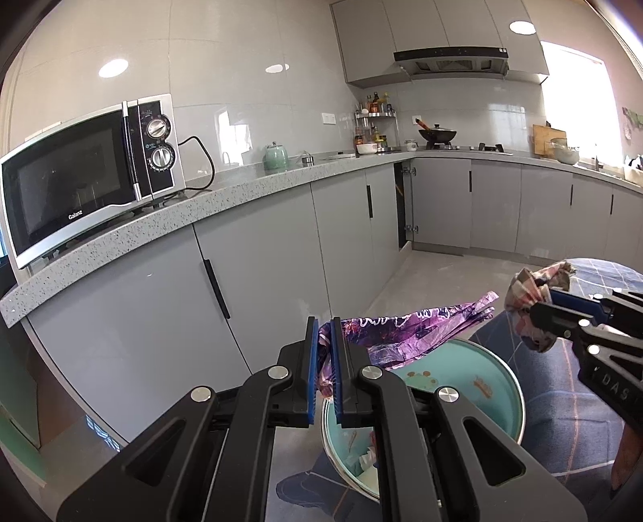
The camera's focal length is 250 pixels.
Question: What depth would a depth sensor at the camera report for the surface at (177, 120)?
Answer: The range from the camera to the surface at (177, 120) is 80.7cm.

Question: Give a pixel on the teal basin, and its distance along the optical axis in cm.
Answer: (474, 382), 25.1cm

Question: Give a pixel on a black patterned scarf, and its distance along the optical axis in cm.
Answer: I'd need a view that shows the black patterned scarf, and this one doesn't.

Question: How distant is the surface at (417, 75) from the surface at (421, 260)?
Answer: The segment joining the surface at (421, 260) and the surface at (417, 75) has a length of 168.5cm.

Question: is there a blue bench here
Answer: No

